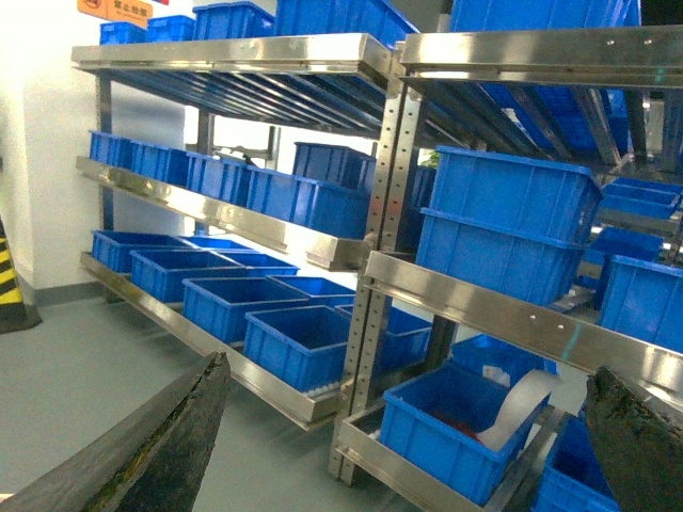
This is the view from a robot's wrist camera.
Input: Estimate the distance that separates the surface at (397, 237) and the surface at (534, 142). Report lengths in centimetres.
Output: ~79.0 centimetres.
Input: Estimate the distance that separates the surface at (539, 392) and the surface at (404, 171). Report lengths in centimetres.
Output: ~86.4 centimetres.
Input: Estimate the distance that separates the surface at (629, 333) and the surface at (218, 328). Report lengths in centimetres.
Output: ~140.4 centimetres.
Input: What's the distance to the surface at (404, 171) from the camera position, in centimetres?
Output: ~121.6 centimetres.
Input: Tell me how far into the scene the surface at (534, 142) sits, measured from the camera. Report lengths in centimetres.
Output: ~164.8 centimetres.
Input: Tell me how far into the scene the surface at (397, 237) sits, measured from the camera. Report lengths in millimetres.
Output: ~1268 millimetres.
